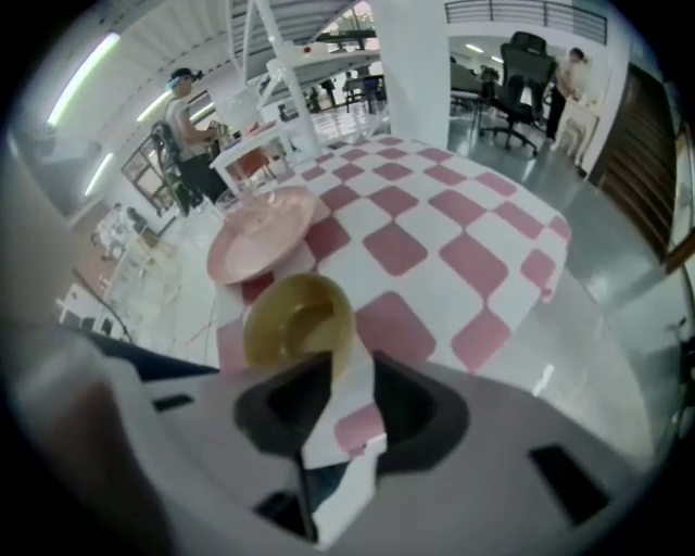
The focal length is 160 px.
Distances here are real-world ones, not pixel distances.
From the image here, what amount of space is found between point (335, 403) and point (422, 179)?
38.0cm

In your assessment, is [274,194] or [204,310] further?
[204,310]

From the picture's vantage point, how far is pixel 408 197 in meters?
0.263

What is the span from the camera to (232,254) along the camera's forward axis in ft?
0.936

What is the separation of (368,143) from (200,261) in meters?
2.245

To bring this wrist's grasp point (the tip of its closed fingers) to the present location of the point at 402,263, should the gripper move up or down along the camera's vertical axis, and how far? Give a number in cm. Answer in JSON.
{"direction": "up", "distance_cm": 6.5}

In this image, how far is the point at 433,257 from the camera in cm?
19.1

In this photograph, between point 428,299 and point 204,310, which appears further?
point 204,310

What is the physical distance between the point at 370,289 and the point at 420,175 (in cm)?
27.2

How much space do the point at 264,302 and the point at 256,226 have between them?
9.14 inches

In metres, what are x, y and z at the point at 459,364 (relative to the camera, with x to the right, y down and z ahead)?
(0.100, 0.085, 0.125)

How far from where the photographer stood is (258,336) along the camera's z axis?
0.517 ft

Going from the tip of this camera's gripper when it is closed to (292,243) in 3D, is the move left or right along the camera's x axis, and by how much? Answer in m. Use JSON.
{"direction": "left", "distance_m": 0.076}

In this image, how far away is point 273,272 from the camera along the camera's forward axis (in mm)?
241

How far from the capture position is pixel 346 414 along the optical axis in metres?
0.125

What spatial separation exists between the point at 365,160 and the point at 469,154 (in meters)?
1.429

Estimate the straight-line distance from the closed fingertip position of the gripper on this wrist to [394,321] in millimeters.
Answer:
76

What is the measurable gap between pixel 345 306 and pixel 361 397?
9.0 cm

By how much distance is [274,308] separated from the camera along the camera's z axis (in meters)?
0.173

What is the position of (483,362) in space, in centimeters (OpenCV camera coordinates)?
(12.4, 8.4, 11.9)

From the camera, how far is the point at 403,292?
17.8 cm

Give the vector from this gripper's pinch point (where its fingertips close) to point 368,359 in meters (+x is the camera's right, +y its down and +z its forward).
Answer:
(0.023, 0.032, 0.042)

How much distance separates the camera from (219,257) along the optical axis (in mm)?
274

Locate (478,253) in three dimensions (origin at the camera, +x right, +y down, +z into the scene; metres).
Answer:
(0.161, -0.025, 0.179)

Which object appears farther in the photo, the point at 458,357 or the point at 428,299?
the point at 428,299

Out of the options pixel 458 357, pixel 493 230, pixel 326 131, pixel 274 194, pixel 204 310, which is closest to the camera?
pixel 458 357

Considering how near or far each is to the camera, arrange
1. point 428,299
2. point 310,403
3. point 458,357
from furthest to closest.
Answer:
point 428,299 → point 458,357 → point 310,403
